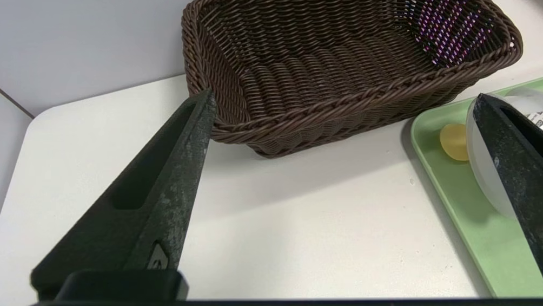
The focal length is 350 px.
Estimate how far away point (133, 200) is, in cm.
7.5
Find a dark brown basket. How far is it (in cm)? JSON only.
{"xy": [337, 46], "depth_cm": 45.0}
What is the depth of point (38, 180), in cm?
38.0
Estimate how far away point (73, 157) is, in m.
0.396
